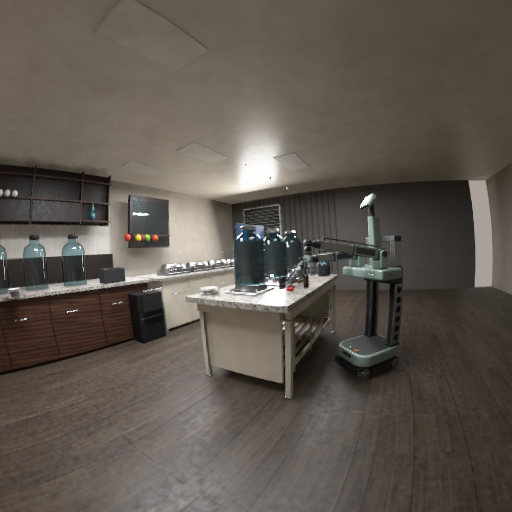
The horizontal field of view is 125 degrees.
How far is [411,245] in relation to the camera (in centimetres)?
543.2

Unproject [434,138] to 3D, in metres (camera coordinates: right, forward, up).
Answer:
(2.955, 2.731, 1.945)

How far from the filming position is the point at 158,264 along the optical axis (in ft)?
18.232

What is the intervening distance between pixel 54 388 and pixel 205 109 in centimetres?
352.5

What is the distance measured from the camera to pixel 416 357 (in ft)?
6.577

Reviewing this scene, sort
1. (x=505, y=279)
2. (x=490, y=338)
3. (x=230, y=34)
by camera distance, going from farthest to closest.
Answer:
(x=505, y=279), (x=490, y=338), (x=230, y=34)

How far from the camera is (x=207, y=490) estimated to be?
0.779 metres

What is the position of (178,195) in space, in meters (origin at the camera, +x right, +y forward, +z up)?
(-2.171, 6.163, 1.695)

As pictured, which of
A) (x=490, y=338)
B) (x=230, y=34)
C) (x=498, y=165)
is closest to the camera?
(x=230, y=34)

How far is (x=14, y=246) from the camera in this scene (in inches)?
99.22

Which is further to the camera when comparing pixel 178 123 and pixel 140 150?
pixel 140 150

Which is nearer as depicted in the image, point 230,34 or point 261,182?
point 230,34

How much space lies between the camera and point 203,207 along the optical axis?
7.065 metres

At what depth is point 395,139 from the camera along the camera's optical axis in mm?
3050

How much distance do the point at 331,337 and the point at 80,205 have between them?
4.699m

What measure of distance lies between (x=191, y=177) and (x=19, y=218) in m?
3.710

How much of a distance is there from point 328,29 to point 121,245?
17.169ft

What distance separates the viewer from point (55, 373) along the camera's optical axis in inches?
67.21

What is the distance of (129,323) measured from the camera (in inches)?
119.47

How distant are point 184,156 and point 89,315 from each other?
9.893 feet

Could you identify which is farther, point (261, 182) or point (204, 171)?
point (261, 182)

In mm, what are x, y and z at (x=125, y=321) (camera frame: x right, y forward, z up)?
(-1917, 2978, -962)

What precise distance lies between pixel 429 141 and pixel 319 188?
3780 mm
